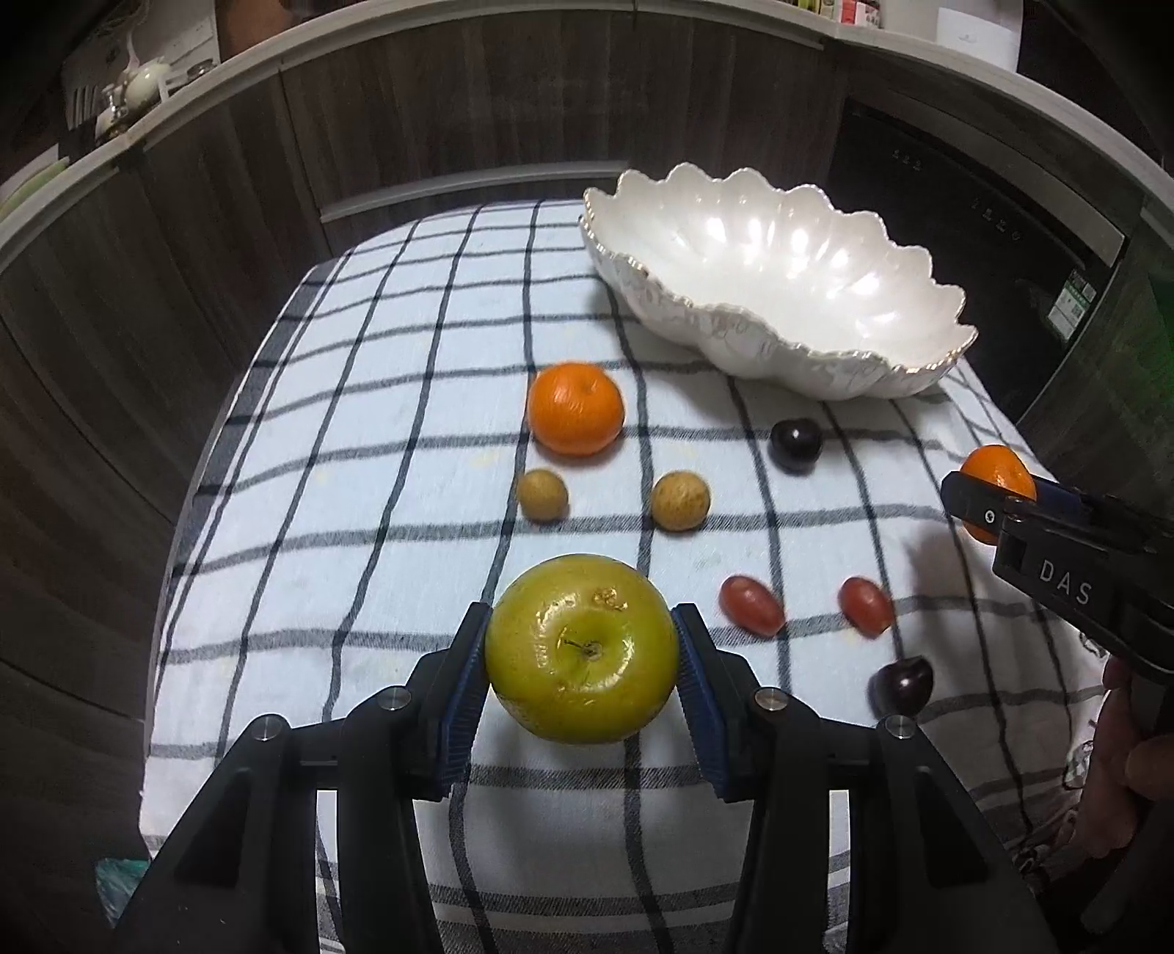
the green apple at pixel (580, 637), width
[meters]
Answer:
0.04 meters
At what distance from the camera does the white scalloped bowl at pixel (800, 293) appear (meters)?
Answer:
0.30 meters
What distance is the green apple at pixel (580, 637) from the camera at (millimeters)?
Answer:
92 millimeters
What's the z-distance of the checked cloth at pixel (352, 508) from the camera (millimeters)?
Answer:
204 millimeters
